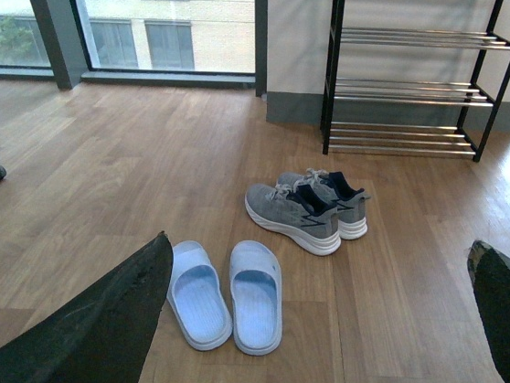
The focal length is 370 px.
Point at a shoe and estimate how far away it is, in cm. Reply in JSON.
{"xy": [296, 214], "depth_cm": 80.1}
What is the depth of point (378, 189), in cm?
100.2
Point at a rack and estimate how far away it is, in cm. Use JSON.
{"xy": [451, 141], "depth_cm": 124.8}
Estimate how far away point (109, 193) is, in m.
0.991
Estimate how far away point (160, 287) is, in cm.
9.2
